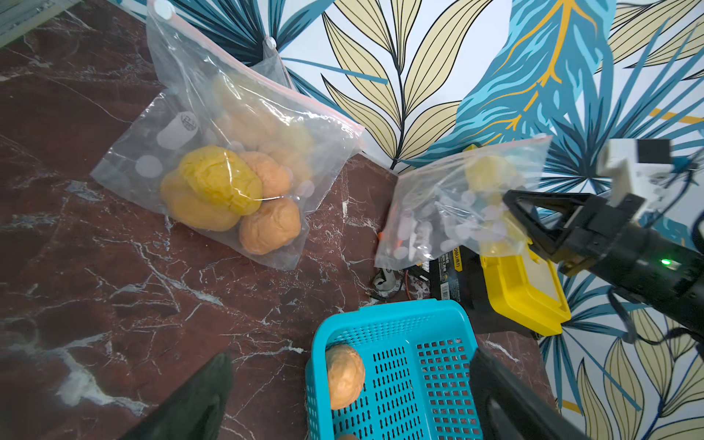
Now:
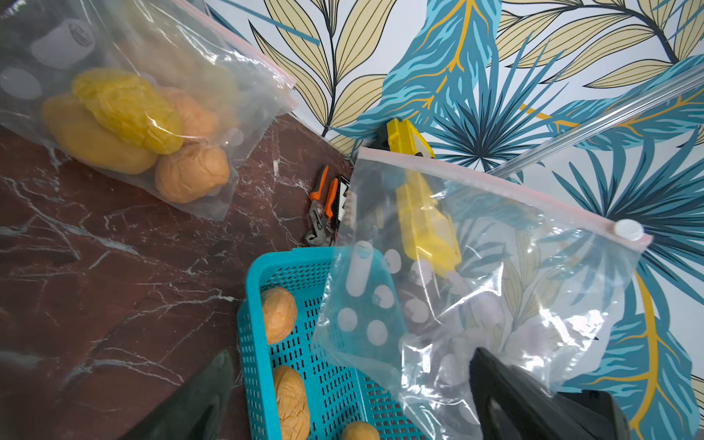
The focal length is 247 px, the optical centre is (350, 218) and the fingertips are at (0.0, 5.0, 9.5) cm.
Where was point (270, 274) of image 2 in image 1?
[337, 334]
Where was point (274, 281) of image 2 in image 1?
[341, 338]
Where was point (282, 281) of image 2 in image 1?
[349, 337]
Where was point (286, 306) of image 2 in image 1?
[353, 371]
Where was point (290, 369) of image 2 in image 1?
[357, 435]
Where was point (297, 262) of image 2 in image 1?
[365, 323]
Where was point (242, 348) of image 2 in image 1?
[309, 408]
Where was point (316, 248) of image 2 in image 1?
[386, 304]
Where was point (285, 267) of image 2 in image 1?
[352, 327]
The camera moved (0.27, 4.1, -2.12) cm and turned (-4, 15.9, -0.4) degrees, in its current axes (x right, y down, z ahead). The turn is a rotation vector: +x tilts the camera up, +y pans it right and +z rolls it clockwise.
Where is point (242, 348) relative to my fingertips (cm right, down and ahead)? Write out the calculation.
In image 1: (309, 408)
Lens distortion: small
With the camera's turn undone = (309, 408) rotated by (4, -15.9, 0.4) degrees = (236, 396)
Shift in y = 396 - 348 = 48 px
Pixels from centre = 396 - 218 = 178 px
Depth = (focal length * move down - pixels from centre * move ahead) / shift = (247 * 4.1 - 178 * (-2.12)) / 48 = (1012.7 - (-377.36)) / 48 = 1390.06 / 48 = 29.0 cm
Right of the camera ≈ -12.8 cm
Down from the camera ≈ 14.3 cm
Offset = (right, down, depth) - fingertips = (-12.8, 14.3, 29.0) - (0.0, 5.0, 9.5) = (-12.8, 9.3, 19.5) cm
Between the fingers? no
